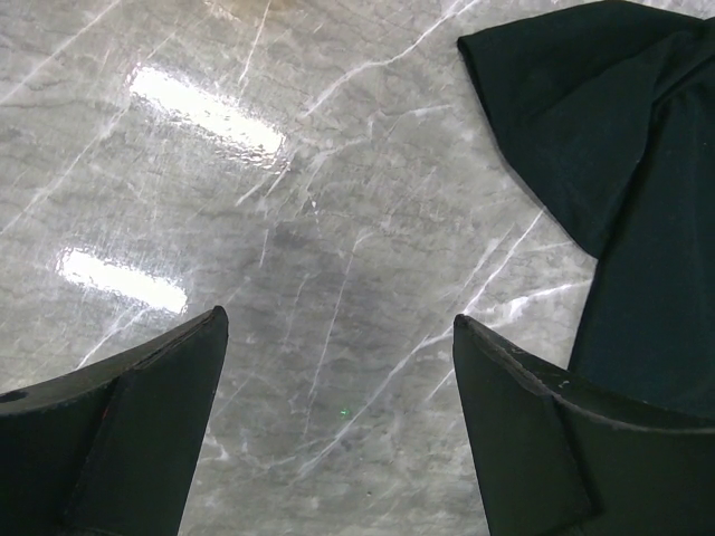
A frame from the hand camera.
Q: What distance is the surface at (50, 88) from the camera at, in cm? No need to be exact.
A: 19 centimeters
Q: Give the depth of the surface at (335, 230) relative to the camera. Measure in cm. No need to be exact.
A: 24 centimeters
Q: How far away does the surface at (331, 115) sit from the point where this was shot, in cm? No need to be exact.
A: 22 centimeters
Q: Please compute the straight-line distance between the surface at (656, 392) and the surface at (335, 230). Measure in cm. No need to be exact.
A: 26 centimeters
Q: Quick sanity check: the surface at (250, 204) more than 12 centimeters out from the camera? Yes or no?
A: yes
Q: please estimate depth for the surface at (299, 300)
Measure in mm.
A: 238 millimeters
